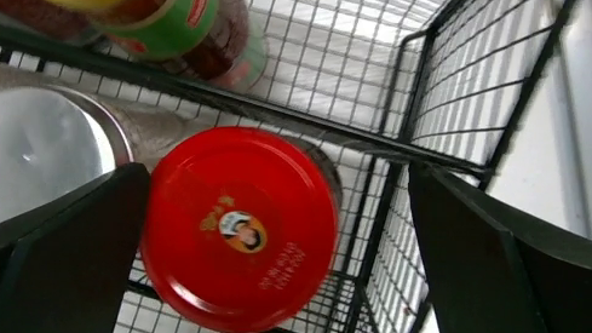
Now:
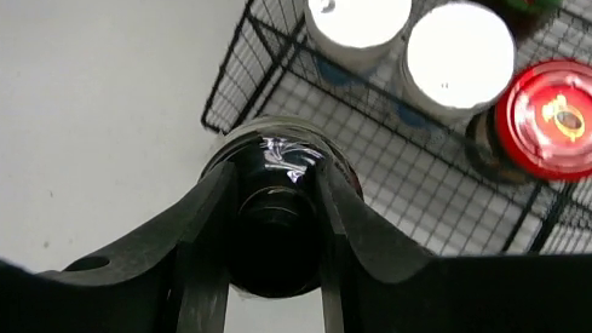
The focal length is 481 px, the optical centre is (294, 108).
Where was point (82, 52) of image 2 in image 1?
out of view
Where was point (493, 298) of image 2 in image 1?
on the gripper
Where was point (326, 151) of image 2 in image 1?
moved
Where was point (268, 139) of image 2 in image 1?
moved
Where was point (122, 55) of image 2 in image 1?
out of view
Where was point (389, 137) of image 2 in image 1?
hidden
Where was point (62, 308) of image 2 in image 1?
on the gripper
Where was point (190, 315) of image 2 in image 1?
on the gripper
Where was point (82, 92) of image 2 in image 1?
out of view
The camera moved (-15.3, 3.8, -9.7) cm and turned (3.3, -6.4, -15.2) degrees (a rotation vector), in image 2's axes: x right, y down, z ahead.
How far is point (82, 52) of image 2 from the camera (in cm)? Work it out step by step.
In image 1: out of view, so can't triangulate
Depth by eye ≈ 47.7 cm
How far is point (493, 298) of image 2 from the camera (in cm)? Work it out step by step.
In image 1: it moves with the camera, so can't triangulate
Depth by eye ≈ 3.2 cm
